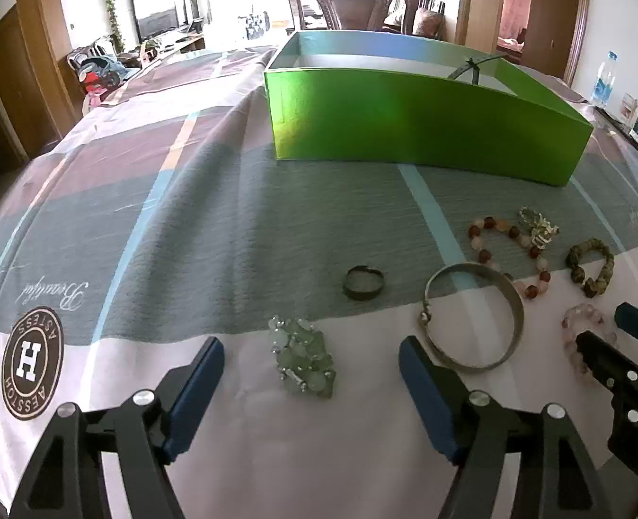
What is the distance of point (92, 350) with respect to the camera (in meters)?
0.114

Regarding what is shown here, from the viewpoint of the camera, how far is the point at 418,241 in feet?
0.535

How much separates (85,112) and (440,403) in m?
3.278

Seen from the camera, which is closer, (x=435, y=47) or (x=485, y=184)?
(x=485, y=184)

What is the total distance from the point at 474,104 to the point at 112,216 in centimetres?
28.0

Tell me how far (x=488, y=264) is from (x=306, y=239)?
0.110m

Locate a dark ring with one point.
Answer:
(363, 282)

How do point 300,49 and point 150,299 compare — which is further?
point 300,49

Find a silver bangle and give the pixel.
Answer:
(476, 324)

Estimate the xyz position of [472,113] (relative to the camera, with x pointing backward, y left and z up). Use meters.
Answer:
(-0.166, -0.108, 0.103)

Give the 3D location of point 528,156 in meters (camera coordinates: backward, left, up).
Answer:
(-0.185, -0.175, 0.086)

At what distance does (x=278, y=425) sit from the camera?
0.341 feet

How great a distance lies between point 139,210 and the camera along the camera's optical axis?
0.186 metres

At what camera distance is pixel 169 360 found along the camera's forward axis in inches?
4.66

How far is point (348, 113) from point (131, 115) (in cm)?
34.0

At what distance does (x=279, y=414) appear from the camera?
107 millimetres

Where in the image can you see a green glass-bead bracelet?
(303,364)

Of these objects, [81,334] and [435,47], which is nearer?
[81,334]

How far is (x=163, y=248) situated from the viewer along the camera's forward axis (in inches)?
5.94

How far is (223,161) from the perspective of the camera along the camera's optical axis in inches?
8.20

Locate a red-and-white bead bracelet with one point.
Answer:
[511,255]
